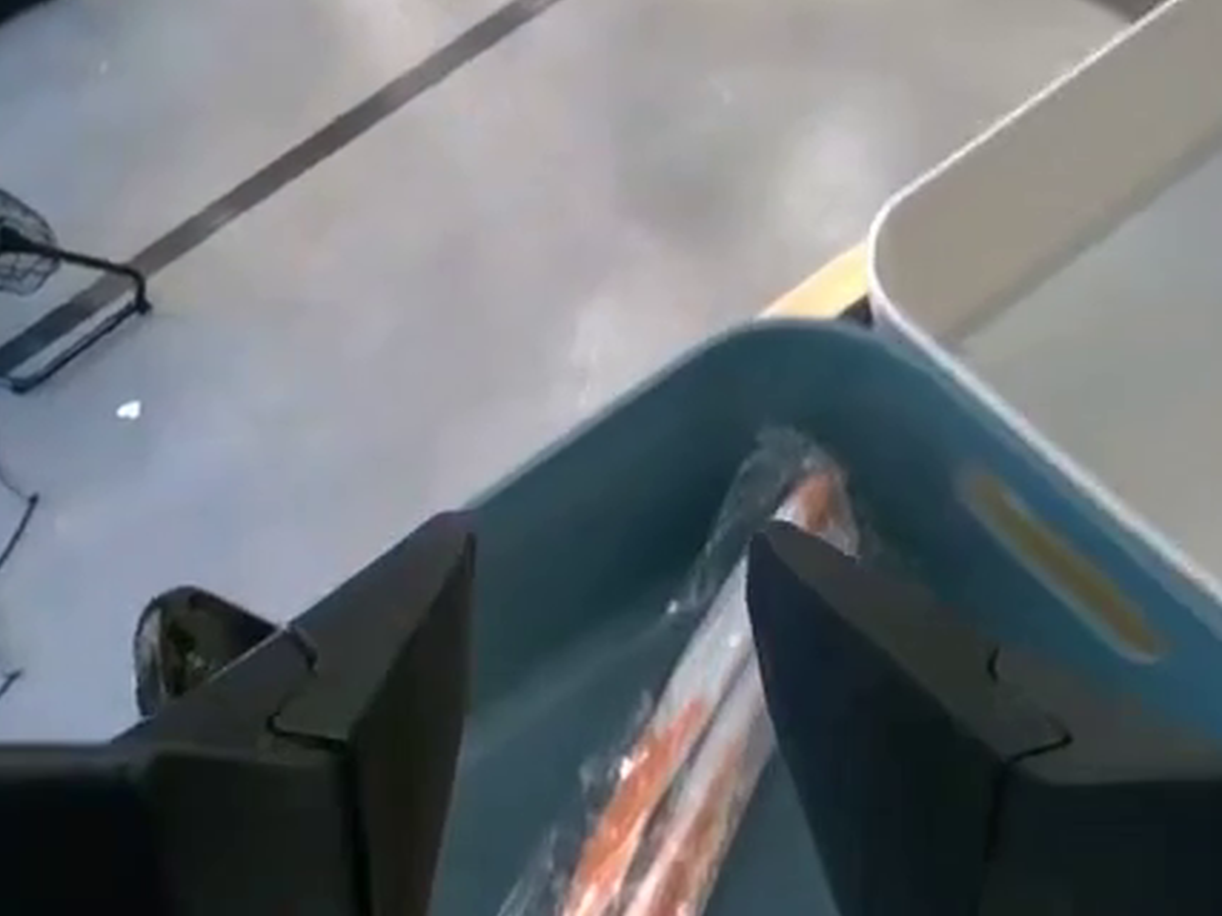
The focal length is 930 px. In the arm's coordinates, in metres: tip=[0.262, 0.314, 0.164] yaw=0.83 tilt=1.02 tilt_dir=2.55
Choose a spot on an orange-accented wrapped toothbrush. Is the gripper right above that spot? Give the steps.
Orange-accented wrapped toothbrush: at (711, 665)
Spot straight below the gripper: (708, 818)
Error right in the image ≈ 0.006 m
Error up in the image ≈ 0.029 m
Image right, in the arm's axes = (cos(yaw), sin(yaw)) = (cos(0.83), sin(0.83)) = (0.675, 0.738)
Image up, in the arm's axes = (-sin(yaw), cos(yaw)) = (-0.738, 0.675)
Move = error right × image right + error up × image up = 0.006 × (0.675, 0.738) + 0.029 × (-0.738, 0.675) = (-0.017, 0.024) m
Target = tip + move = (0.262, 0.314) + (-0.017, 0.024) = (0.245, 0.338) m
Length of the move = √((-0.017)² + 0.024²) = 0.029 m
Lined up (within 0.02 m)? 0.029 ≥ 0.02, so no
